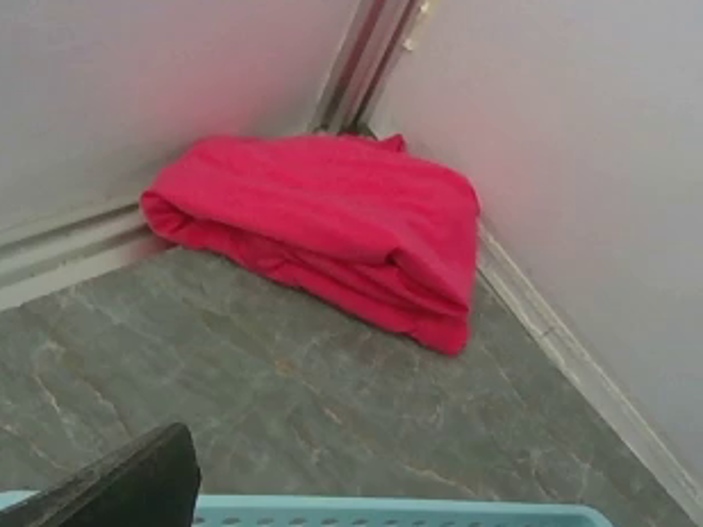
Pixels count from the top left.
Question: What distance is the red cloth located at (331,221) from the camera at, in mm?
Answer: ~547 millimetres

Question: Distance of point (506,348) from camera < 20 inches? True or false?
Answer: false

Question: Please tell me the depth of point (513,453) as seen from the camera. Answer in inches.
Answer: ~21.5 inches

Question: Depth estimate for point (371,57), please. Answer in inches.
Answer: ~26.2 inches

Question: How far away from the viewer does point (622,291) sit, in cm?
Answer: ~57.5 centimetres

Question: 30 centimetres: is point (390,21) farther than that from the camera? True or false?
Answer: true

